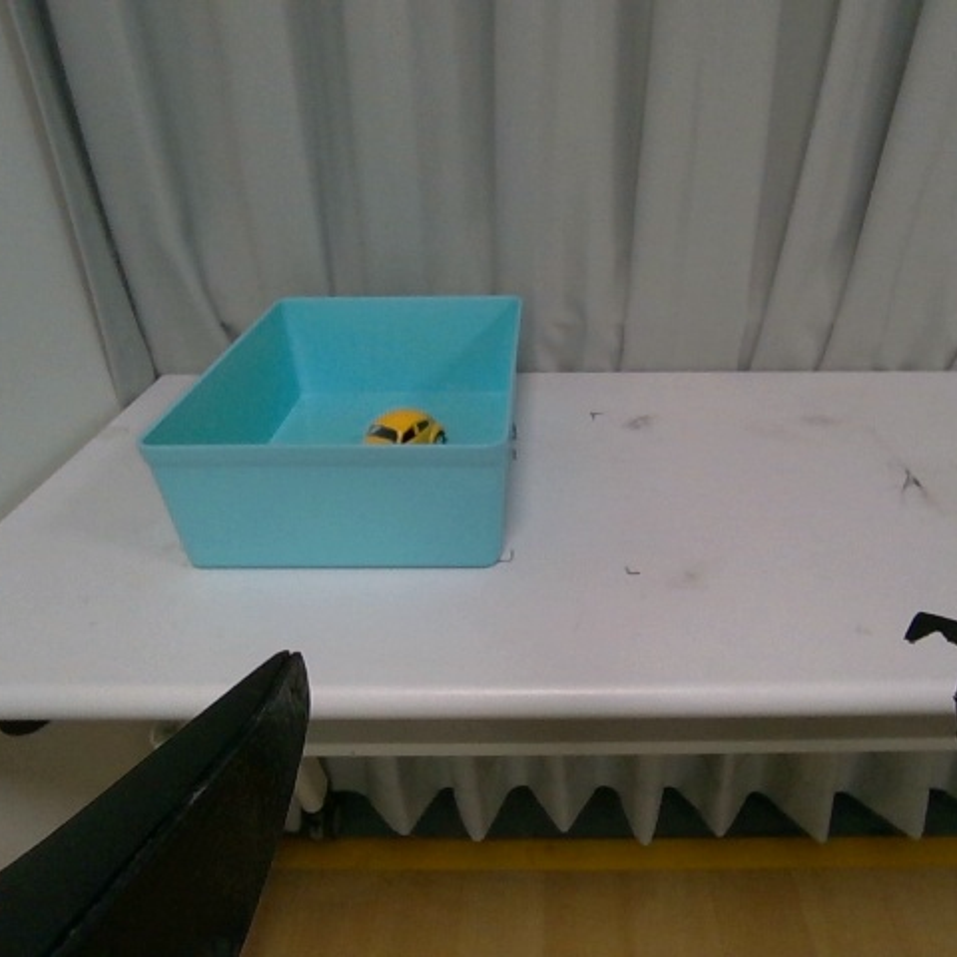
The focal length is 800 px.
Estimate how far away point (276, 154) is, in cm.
67.7
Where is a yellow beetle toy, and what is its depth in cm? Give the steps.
Location: (407, 427)
Endpoints: (369, 426), (443, 426)
Apparent span = 443 - 369 = 74 px
Physical span ~ 6.3 cm
Distance from the camera = focal length * physical span / apparent span = 800 * 6.3 / 74 = 68.1 cm
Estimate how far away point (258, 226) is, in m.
0.708
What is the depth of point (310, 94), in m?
0.666
